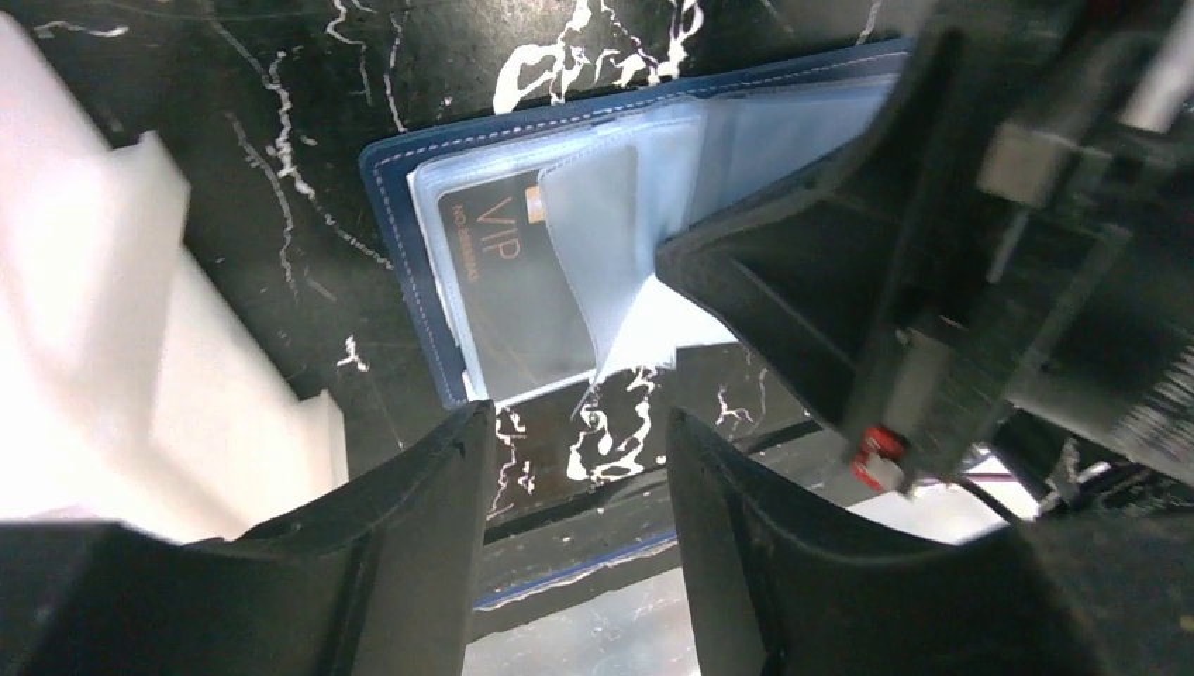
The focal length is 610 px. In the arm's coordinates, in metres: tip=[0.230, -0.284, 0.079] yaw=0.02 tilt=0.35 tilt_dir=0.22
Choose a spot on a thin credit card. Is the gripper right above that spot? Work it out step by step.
Thin credit card: at (532, 341)
Spot straight below the gripper: (517, 282)
Offset right in the picture: about 0.003 m
Offset up in the picture: about -0.025 m
Picture right, in the arm's axes = (cos(yaw), sin(yaw)) = (cos(0.02), sin(0.02)) = (1.000, 0.020)
Picture up, in the arm's axes = (-sin(yaw), cos(yaw)) = (-0.020, 1.000)
Move = offset right * picture right + offset up * picture up = 0.003 * (1.000, 0.020) + (-0.025) * (-0.020, 1.000) = (0.004, -0.025) m
Goal = tip + move = (0.230, -0.284) + (0.004, -0.025) = (0.234, -0.309) m
Distance to move = sqrt(0.004^2 + (-0.025)^2) = 0.025 m
Lined up (within 0.02 m)? 0.025 >= 0.02, so no
